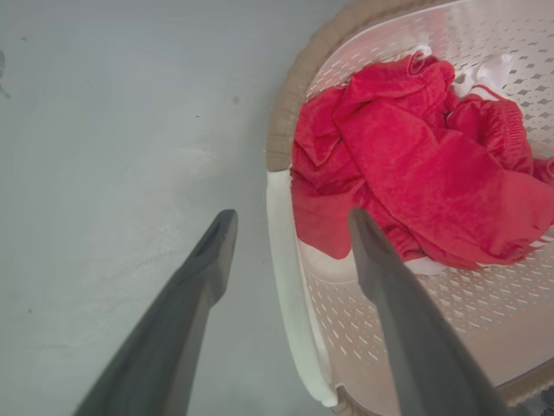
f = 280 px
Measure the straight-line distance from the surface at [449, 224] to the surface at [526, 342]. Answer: 0.104 metres
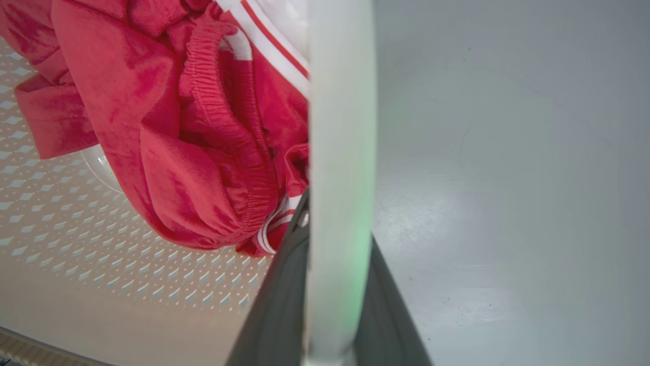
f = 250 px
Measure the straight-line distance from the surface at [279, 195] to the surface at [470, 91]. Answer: 0.167 metres
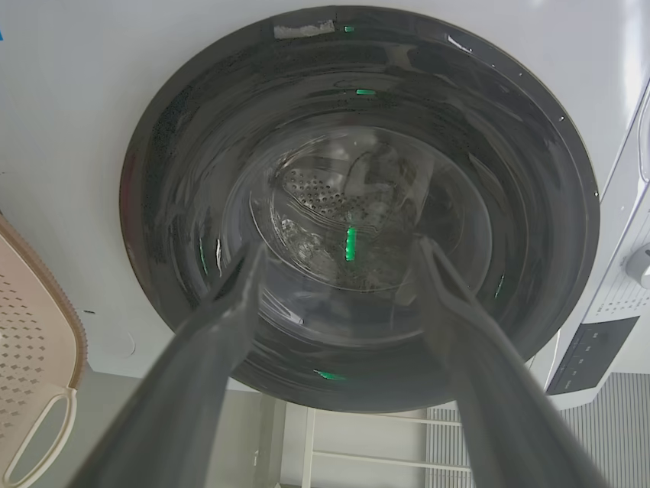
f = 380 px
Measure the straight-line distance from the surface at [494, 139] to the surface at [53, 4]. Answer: 0.429 metres
